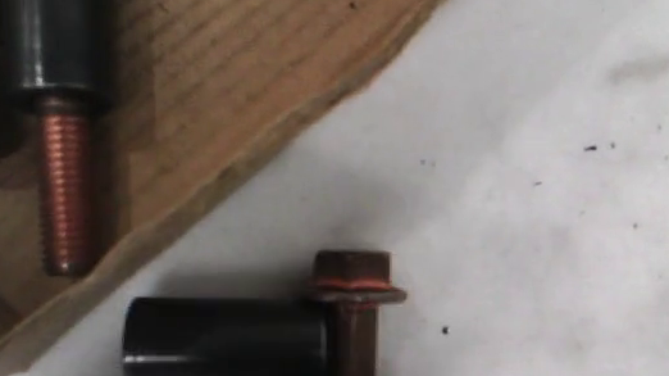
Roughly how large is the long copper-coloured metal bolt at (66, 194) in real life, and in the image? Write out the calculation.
True size ≈ 3.0 cm
Endpoints: (62, 97), (70, 276)
Apparent size = √((70 − 62)² + (276 − 97)²) = 179 px
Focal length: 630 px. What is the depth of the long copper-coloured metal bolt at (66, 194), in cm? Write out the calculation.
Distance from the camera = focal length × true size / apparent size = 630 × 3.0 / 179 = 10.6 cm
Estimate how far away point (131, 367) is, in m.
0.10
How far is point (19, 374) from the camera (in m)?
0.12
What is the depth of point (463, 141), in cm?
13.0
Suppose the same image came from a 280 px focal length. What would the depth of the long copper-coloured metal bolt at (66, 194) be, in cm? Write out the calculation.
Distance from the camera = focal length × true size / apparent size = 280 × 3.0 / 179 = 4.7 cm
